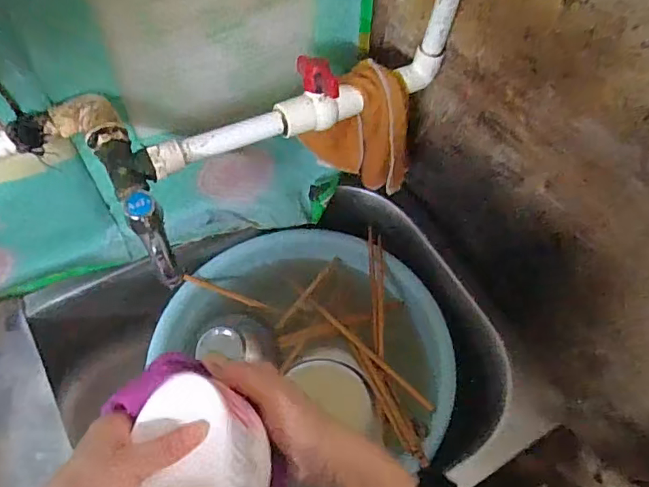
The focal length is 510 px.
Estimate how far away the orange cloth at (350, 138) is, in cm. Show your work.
Opposite edges: (371, 59), (371, 190)
Physical size ≈ 13.4 cm
Size in pixels = 190 − 59 = 131 px
Distance from the camera = focal length × physical size / size in pixels = 510 × 13.4 / 131 = 52.2 cm
